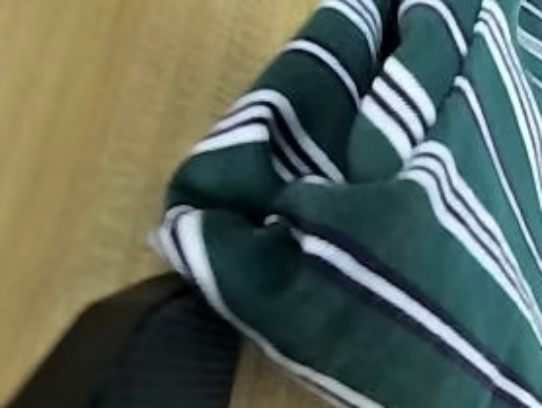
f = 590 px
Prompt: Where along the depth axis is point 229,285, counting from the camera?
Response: 8 cm

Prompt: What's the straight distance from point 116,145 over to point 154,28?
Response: 3 cm

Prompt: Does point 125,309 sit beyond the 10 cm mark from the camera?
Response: no

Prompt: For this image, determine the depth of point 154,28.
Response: 12 cm

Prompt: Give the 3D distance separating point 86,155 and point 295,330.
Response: 5 cm

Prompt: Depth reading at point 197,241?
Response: 8 cm

